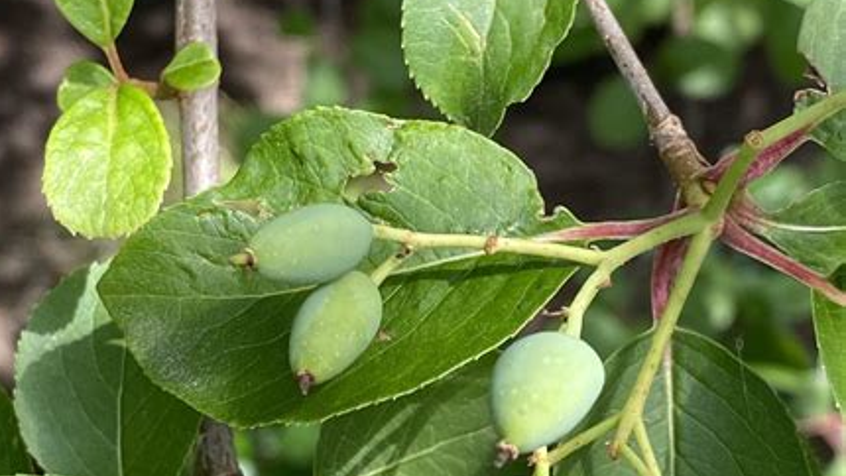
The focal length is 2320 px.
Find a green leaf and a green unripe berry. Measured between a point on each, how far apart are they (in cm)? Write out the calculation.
Green leaf: pixel (258, 315), depth ~ 23.1 cm
Green unripe berry: pixel (309, 244), depth ~ 21.2 cm
Difference in the image plane ~ 0.8 cm
Depth difference = 23.1 - 21.2 = 1.9 cm
Total distance = sqrt(difference in the image plane**2 + depth difference**2) = sqrt(0.8**2 + 1.9**2) = 2.1 cm
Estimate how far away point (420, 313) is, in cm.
22.7
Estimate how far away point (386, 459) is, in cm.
25.2
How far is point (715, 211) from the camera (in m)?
0.218
